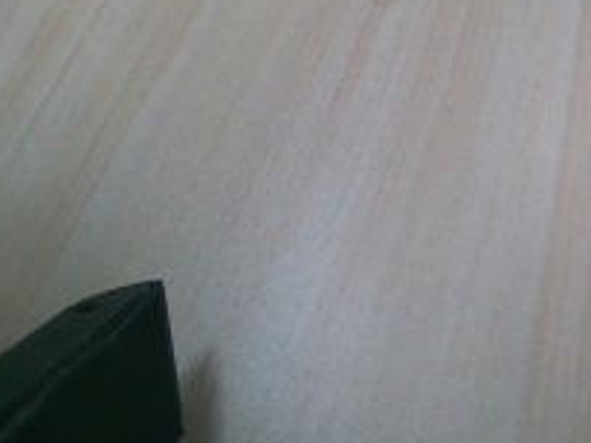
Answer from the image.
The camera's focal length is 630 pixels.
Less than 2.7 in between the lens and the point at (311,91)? no
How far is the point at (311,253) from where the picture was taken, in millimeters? 110 mm
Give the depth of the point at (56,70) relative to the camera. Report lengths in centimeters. 14.2 cm
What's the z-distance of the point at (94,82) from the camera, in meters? 0.139 m
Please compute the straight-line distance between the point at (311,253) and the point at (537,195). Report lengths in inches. 1.7 in
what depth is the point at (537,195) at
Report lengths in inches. 4.3 in
